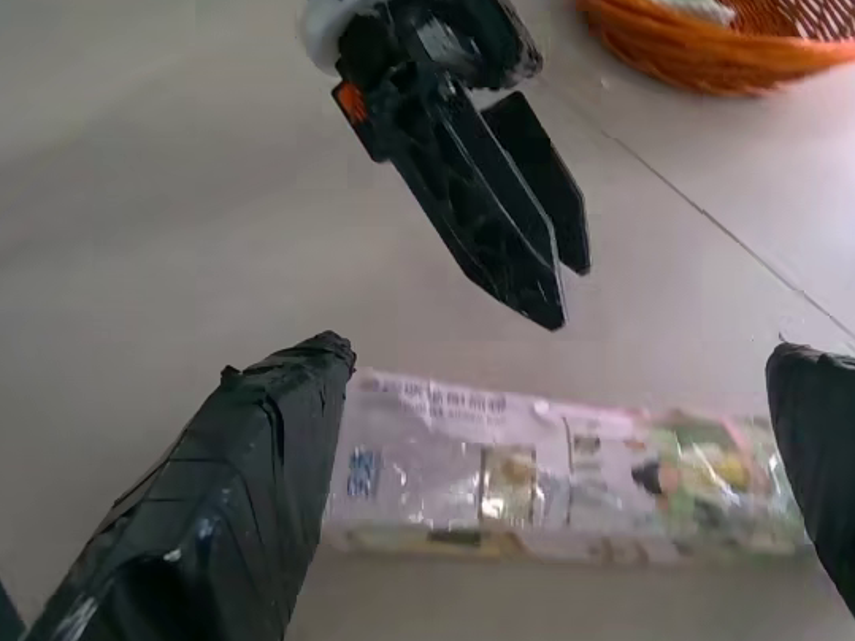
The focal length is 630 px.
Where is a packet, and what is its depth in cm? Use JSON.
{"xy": [563, 483], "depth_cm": 22.4}
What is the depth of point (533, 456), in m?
0.226
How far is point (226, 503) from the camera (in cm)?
6.2
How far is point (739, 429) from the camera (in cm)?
25.1
